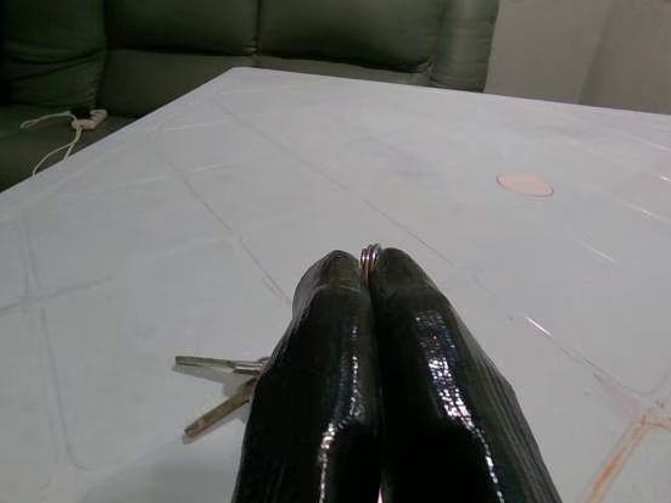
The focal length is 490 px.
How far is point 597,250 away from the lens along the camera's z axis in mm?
340

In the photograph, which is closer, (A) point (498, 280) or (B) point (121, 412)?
(B) point (121, 412)

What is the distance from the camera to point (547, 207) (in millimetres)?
397

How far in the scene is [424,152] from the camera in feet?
1.598

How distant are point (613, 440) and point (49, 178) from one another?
376 millimetres

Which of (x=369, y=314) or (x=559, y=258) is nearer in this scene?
(x=369, y=314)

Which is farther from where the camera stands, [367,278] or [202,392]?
[202,392]

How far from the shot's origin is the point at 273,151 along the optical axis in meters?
0.451

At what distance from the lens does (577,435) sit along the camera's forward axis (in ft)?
0.648

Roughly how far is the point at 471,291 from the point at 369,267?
0.195 m

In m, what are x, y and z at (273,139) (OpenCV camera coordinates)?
(-0.061, -0.109, 0.479)

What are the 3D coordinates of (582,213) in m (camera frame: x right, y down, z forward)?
(0.195, -0.030, 0.392)

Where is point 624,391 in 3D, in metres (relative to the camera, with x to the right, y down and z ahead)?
(0.128, 0.062, 0.222)

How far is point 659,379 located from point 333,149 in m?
0.323

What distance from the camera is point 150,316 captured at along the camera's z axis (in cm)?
23.1

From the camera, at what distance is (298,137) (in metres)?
0.494

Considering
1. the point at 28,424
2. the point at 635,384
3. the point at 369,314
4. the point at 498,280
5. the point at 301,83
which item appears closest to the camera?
the point at 369,314

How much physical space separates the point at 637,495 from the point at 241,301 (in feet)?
0.590

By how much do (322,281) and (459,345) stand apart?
2.5 centimetres

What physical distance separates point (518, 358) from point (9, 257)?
0.267 meters

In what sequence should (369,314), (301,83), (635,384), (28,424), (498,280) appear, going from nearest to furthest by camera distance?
(369,314)
(28,424)
(635,384)
(498,280)
(301,83)

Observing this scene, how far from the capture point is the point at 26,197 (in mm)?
321

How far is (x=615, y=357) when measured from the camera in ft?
0.791
